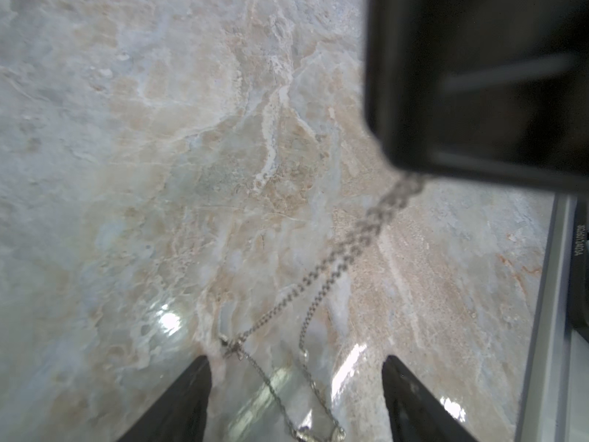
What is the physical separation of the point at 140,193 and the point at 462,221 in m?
0.219

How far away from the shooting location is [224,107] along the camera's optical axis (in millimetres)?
159

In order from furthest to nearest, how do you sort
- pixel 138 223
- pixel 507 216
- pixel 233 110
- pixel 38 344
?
pixel 507 216 > pixel 233 110 > pixel 138 223 > pixel 38 344

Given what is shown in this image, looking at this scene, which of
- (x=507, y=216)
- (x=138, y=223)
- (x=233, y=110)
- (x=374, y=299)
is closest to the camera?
(x=138, y=223)

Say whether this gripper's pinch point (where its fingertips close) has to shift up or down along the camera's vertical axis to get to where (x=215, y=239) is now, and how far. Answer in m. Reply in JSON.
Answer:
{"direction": "up", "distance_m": 0.043}

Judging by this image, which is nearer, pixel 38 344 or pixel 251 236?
pixel 38 344

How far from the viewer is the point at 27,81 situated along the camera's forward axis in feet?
0.406

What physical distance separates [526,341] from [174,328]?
8.68 inches

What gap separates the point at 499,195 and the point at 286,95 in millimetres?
211

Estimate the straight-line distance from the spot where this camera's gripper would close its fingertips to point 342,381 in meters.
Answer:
0.035

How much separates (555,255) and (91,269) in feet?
1.115

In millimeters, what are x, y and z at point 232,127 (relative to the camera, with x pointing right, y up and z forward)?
(-38, 54, 154)

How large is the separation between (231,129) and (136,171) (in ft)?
0.189

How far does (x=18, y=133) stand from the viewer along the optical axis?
11.3cm

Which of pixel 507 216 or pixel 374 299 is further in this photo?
pixel 507 216

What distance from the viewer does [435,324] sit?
0.145 metres

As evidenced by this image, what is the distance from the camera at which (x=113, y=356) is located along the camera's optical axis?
0.301 ft

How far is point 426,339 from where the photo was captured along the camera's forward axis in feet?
0.456

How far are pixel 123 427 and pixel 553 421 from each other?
0.229 meters

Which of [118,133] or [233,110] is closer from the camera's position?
[118,133]

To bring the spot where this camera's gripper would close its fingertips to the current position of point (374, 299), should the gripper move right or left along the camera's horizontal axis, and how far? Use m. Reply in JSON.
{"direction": "right", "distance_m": 0.044}

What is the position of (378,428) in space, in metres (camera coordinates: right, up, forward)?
(0.039, -0.089, 0.111)

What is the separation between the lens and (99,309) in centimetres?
9.6

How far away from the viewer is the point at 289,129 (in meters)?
0.170

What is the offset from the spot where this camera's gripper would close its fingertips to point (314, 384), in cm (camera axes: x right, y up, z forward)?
(0.8, -1.7, 1.5)

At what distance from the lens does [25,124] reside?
0.378ft

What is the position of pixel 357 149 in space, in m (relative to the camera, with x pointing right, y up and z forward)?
(0.048, 0.050, 0.185)
